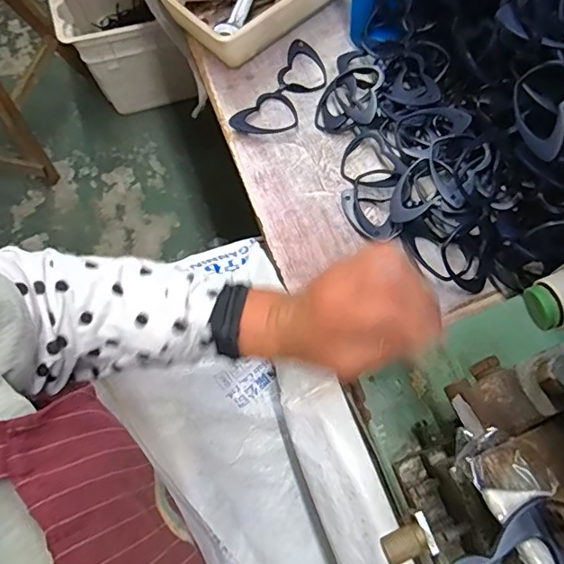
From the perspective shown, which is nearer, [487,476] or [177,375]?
[487,476]

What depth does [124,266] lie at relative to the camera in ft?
1.216

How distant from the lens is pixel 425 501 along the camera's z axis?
1.188ft

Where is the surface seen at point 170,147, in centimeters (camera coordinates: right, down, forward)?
(-30.4, -37.7, 138.5)

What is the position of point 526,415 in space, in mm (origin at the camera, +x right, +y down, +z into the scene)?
(127, 67, 262)

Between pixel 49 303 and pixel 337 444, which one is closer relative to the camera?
pixel 49 303

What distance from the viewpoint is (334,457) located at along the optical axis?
1.421ft

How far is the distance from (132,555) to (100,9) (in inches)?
62.35

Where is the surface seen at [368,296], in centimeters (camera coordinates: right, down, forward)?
(5.2, 0.7, 30.0)

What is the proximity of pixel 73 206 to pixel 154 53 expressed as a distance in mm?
449

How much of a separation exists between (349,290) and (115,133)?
51.07 inches

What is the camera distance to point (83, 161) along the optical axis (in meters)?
1.379

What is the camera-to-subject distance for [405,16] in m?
0.513

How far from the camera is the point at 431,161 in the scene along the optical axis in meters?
0.465

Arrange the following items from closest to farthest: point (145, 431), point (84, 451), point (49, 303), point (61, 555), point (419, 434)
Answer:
point (61, 555) < point (84, 451) < point (49, 303) < point (419, 434) < point (145, 431)

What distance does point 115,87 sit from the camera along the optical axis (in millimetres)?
1301

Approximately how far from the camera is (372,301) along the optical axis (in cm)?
29.8

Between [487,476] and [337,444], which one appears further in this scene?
[337,444]

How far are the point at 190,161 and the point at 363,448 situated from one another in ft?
3.571

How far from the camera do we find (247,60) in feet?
1.870

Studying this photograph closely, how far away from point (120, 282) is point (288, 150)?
0.832ft

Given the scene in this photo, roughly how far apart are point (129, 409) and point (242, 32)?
1.277 feet

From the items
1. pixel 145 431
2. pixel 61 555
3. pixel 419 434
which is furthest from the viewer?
pixel 145 431
